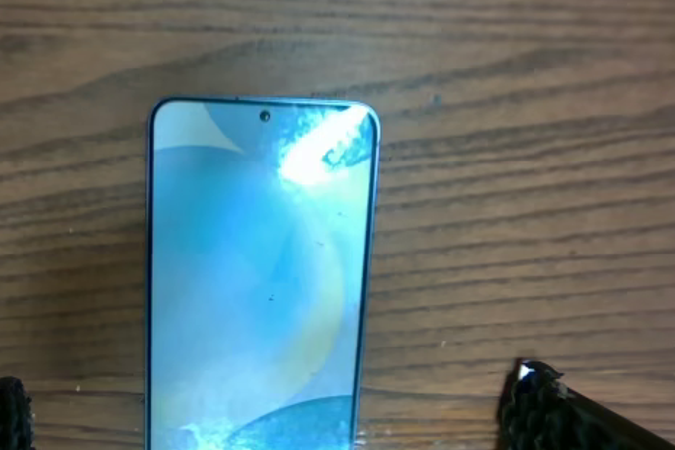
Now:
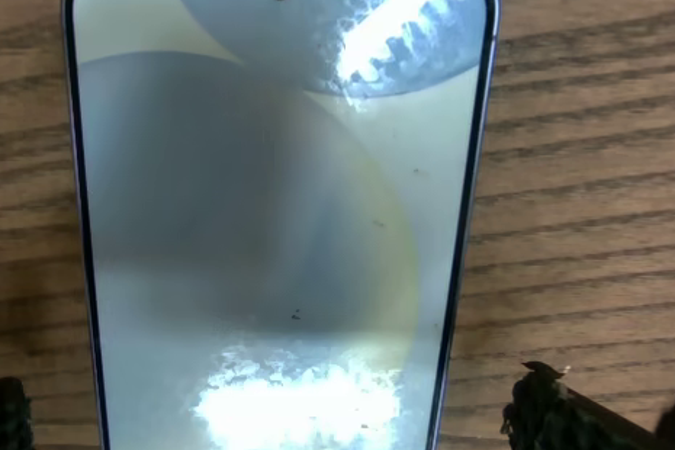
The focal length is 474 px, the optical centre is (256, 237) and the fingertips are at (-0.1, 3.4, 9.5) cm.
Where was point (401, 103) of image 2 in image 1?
[330, 177]
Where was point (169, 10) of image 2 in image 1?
[206, 125]
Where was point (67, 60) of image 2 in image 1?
[148, 147]
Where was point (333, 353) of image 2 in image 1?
[293, 323]
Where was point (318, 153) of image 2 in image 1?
[285, 202]
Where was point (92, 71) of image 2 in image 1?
[161, 154]
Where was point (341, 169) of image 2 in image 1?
[298, 211]
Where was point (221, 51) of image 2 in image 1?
[233, 146]
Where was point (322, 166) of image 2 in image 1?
[287, 209]
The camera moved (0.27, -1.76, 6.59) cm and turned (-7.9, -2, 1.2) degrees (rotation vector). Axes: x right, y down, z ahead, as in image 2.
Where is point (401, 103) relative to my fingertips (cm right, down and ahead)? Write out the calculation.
Same point in image 1: (330, 177)
Lens distortion: small
Corrected for the turn = (330, 177) rotated by (7.9, 2, -1.2) degrees = (347, 107)
Disparity in x = 347 - 401 = -54 px
Pixels from centre = 347 - 256 = 91 px
Depth = (focal length * move right - pixels from centre * move ahead) / disparity = (474 * 0.27 - 91 * 6.59) / (-54) = (127.98 - 599.69) / (-54) = -471.71 / (-54) = 8.7 cm
Right of the camera = (x - centre x) * depth / focal length = (401 - 256) * 8.7 / 474 = 2.7 cm
Down from the camera = (y - centre y) * depth / focal length = (103 - 237) * 8.7 / 474 = -2.5 cm
Offset = (right, down, depth) - fingertips = (2.7, -2.5, 8.7) - (-0.1, 3.4, 9.5) = (2.8, -5.9, -0.8) cm
Between the fingers? no
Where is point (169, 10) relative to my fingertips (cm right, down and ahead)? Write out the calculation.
Same point in image 1: (206, 125)
Lens distortion: small
Corrected for the turn = (206, 125) rotated by (7.9, 2, -1.2) degrees = (218, 55)
Disparity in x = 218 - 169 = 49 px
Pixels from centre = 218 - 256 = -38 px
Depth = (focal length * move right - pixels from centre * move ahead) / disparity = (474 * 0.27 - (-38) * 6.59) / 49 = (127.98 - (-250.42)) / 49 = 378.4 / 49 = 7.7 cm
Right of the camera = (x - centre x) * depth / focal length = (169 - 256) * 7.7 / 474 = -1.4 cm
Down from the camera = (y - centre y) * depth / focal length = (10 - 237) * 7.7 / 474 = -3.7 cm
Offset = (right, down, depth) - fingertips = (-1.4, -3.7, 7.7) - (-0.1, 3.4, 9.5) = (-1.3, -7.1, -1.8) cm
Between the fingers? no
